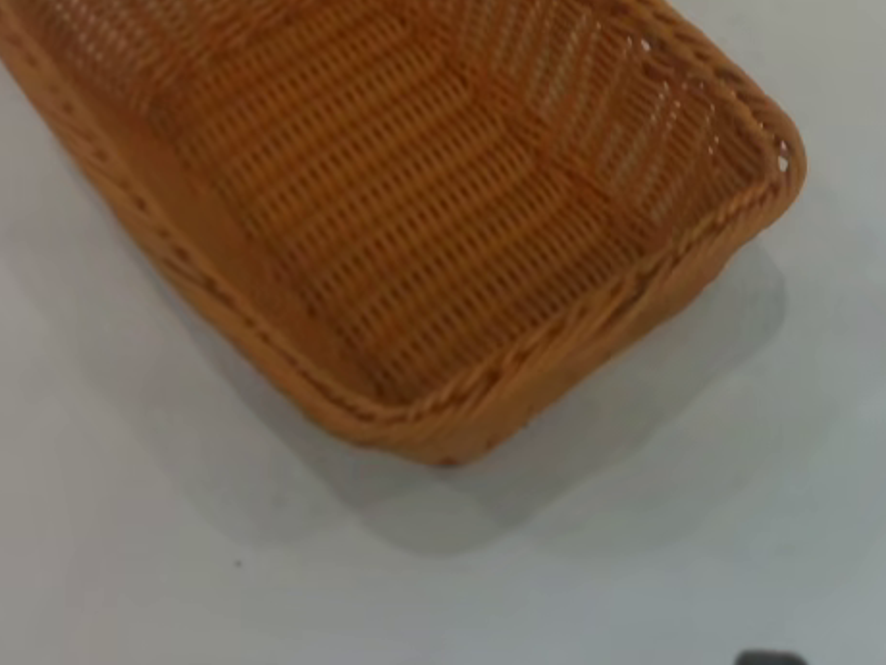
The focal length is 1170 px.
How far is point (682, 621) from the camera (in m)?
0.430
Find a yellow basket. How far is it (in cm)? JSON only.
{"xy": [409, 184], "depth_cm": 49.1}
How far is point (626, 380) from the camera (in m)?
0.474
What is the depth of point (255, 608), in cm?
42.8
